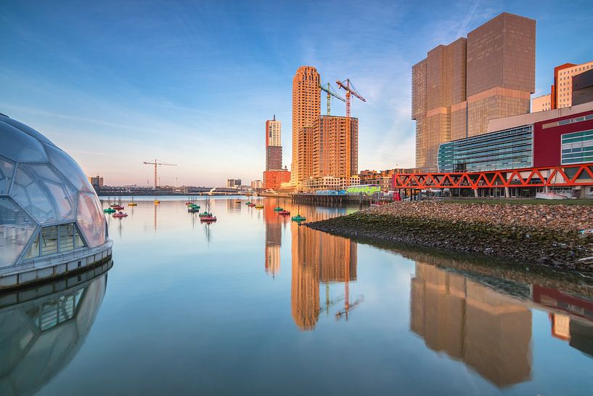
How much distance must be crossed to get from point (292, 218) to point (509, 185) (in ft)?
113

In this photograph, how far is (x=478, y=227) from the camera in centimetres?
2967

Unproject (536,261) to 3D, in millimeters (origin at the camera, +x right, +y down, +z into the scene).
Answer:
(16101, 4294, 21453)

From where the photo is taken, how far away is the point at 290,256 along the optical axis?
89.5ft

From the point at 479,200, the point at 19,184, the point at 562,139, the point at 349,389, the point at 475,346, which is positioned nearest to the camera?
the point at 349,389

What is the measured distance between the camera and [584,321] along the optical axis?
12.4m

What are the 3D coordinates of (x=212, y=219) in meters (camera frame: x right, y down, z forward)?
(-15.38, 3.98, 58.28)

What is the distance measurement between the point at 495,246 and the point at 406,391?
2093cm

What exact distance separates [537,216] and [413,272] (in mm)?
15212

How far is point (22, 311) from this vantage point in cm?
1307

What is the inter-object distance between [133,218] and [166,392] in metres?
63.5

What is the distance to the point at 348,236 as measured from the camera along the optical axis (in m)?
37.2

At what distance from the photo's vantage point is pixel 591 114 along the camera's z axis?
1809 inches

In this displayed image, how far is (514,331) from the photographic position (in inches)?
458

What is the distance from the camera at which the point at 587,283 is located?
1691 centimetres

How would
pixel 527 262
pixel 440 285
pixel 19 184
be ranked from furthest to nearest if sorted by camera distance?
pixel 527 262
pixel 440 285
pixel 19 184

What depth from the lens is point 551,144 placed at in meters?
51.7

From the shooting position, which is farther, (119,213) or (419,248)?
(119,213)

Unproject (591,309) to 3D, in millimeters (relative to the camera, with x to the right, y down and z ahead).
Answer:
(12437, 4717, 13469)

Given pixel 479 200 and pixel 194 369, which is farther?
pixel 479 200

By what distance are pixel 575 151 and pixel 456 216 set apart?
28.4 meters

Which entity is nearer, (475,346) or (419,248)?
(475,346)

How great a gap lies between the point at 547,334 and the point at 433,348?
176 inches
